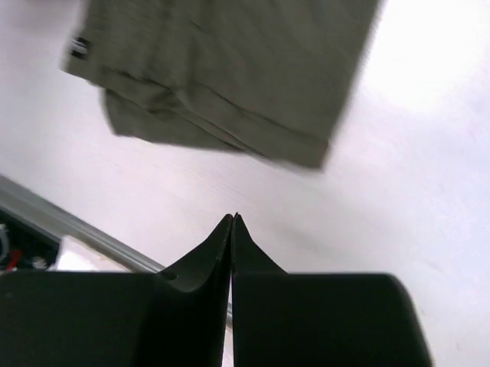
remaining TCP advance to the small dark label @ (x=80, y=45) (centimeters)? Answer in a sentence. Depth-wise, along the approach, the small dark label @ (x=80, y=45) lies in front of the fingers by 16.4 centimeters.
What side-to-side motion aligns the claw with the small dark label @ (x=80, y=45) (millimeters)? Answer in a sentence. The lateral offset of the small dark label @ (x=80, y=45) from the gripper fingertips is 129 millimeters to the left.
